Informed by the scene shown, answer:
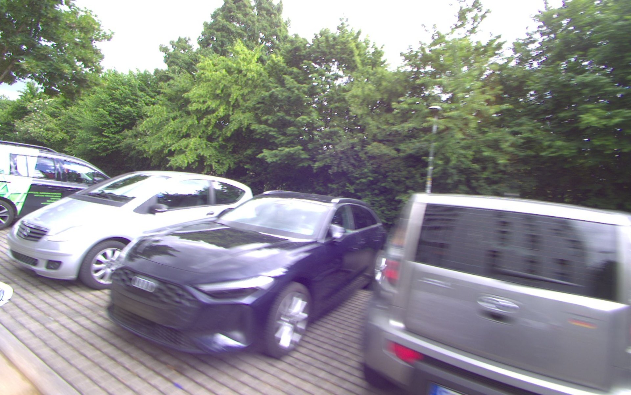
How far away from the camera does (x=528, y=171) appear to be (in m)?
9.35

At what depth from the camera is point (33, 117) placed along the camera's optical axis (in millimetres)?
23064

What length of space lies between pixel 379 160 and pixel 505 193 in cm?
377

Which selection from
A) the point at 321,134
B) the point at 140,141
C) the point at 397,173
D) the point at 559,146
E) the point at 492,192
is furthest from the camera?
the point at 140,141

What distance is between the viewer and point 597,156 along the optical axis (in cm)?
701

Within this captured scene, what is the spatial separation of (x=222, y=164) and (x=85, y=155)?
13.5 meters

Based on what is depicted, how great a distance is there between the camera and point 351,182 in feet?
38.1

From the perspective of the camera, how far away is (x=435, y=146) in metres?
8.08

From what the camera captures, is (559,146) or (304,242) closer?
(304,242)

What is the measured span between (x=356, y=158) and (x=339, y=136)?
100cm

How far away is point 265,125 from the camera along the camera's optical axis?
509 inches

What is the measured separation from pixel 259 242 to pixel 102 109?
21.0 m

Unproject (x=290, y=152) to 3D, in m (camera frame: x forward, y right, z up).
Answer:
(11.10, -0.89, 1.78)

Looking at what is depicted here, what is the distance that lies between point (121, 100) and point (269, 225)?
18558 millimetres

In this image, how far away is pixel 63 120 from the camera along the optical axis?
22240mm

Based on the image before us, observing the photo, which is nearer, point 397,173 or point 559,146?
point 559,146

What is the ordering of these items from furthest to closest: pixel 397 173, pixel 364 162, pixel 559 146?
pixel 364 162
pixel 397 173
pixel 559 146

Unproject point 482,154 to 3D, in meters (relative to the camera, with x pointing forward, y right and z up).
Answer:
(9.07, 4.63, 1.39)

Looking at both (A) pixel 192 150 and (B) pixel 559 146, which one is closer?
(B) pixel 559 146

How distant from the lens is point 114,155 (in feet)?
66.6

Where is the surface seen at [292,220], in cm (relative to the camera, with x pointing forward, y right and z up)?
(515, -39, -22)

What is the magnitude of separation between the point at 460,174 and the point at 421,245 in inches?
307

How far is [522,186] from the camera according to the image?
27.3 ft
